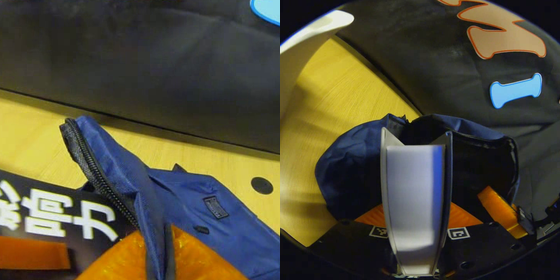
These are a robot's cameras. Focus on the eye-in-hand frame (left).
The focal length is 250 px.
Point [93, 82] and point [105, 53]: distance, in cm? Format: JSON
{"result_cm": 8}
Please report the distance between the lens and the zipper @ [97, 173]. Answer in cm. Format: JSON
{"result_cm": 16}
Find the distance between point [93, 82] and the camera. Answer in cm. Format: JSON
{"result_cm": 51}
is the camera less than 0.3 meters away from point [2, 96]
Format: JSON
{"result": false}
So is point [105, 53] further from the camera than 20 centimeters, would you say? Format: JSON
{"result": true}
